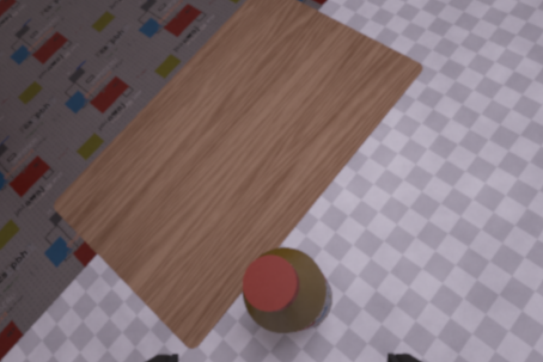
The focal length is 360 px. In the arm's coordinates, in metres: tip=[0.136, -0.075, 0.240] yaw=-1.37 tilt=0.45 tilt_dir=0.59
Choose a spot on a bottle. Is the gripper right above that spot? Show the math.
Bottle: pixel (280, 289)
Spot straight below the gripper: (324, 336)
Error right in the picture ≈ -0.014 m
Error up in the picture ≈ 0.028 m
Picture right, in the arm's axes = (cos(yaw), sin(yaw)) = (cos(-1.37), sin(-1.37)) = (0.199, -0.980)
Picture up, in the arm's axes = (-sin(yaw), cos(yaw)) = (0.980, 0.199)
Move = error right · picture right + error up · picture up = -0.014 · (0.199, -0.980) + 0.028 · (0.980, 0.199) = (0.025, 0.019) m
Target = tip + move = (0.136, -0.075) + (0.025, 0.019) = (0.161, -0.056) m
Distance to move = √(0.025² + 0.019²) = 0.031 m
Lined up (within 0.02 m)? 0.031 ≥ 0.02, so no
